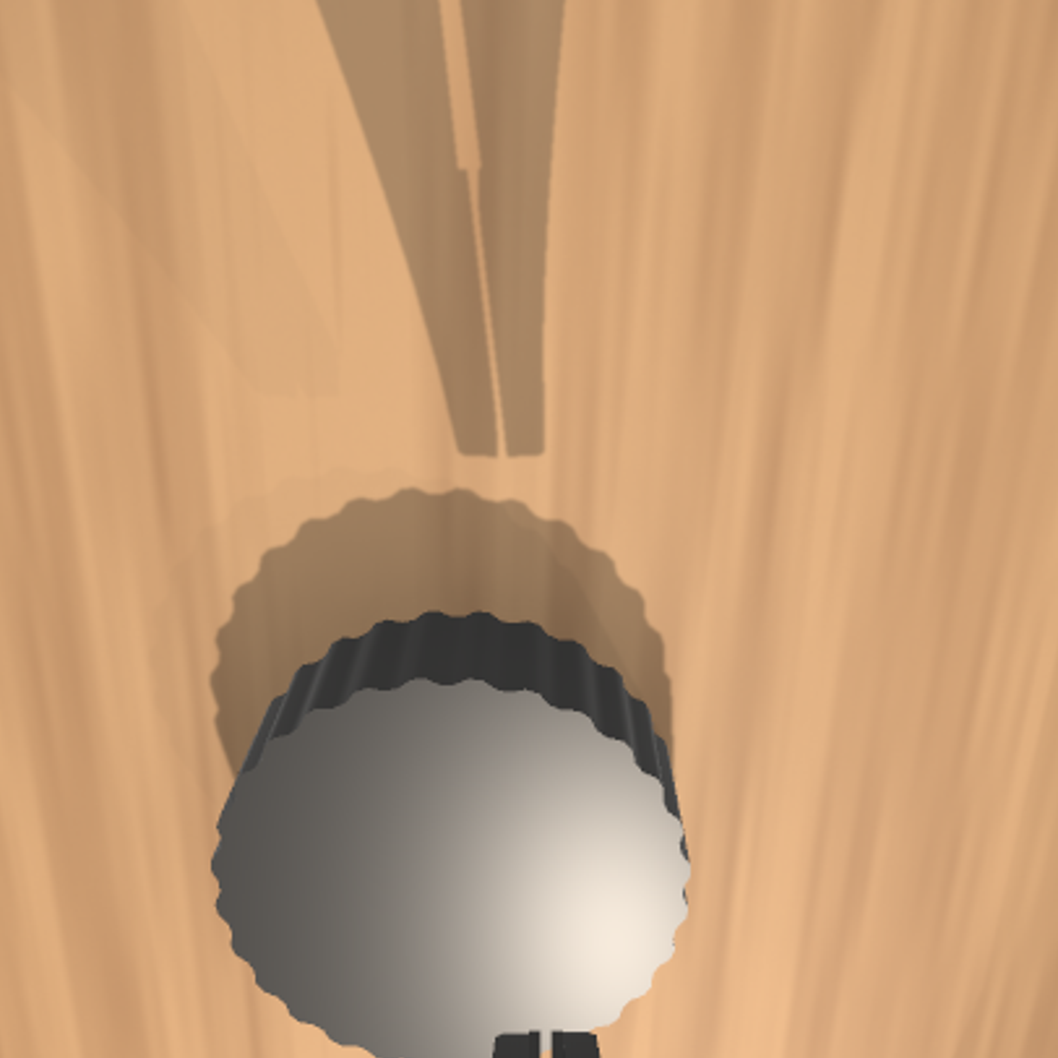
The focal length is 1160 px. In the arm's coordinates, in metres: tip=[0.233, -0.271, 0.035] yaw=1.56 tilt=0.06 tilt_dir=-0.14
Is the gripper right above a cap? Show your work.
Cap: pixel (454, 843)
Where the gripper would land: (544, 847)
Error right in the image ~ -0.011 m
Error up in the image ~ 0.001 m
Image right, in the arm's axes = (cos(yaw), sin(yaw)) = (cos(1.56), sin(1.56)) = (0.011, 1.000)
Image up, in the arm's axes = (-sin(yaw), cos(yaw)) = (-1.000, 0.011)
Move = error right * image right + error up * image up = -0.011 * (0.011, 1.000) + 0.001 * (-1.000, 0.011) = (-0.001, -0.011) m
Target = tip + move = (0.233, -0.271) + (-0.001, -0.011) = (0.232, -0.282) m
Distance to move = sqrt((-0.001)**2 + (-0.011)**2) = 0.011 m
Lined up (within 0.02 m)? 0.011 < 0.02, so yes
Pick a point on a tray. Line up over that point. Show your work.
Tray: pixel (600, 389)
Where the gripper would land: (544, 847)
Error right in the image ~ 0.007 m
Error up in the image ~ 0.051 m
Image right, in the arm's axes = (cos(yaw), sin(yaw)) = (cos(1.56), sin(1.56)) = (0.011, 1.000)
Image up, in the arm's axes = (-sin(yaw), cos(yaw)) = (-1.000, 0.011)
Move = error right * image right + error up * image up = 0.007 * (0.011, 1.000) + 0.051 * (-1.000, 0.011) = (-0.051, 0.008) m
Target = tip + move = (0.233, -0.271) + (-0.051, 0.008) = (0.182, -0.263) m
Distance to move = sqrt((-0.051)**2 + 0.008**2) = 0.052 m
Lined up before the move (within 0.02 m)? 0.052 >= 0.02, so no
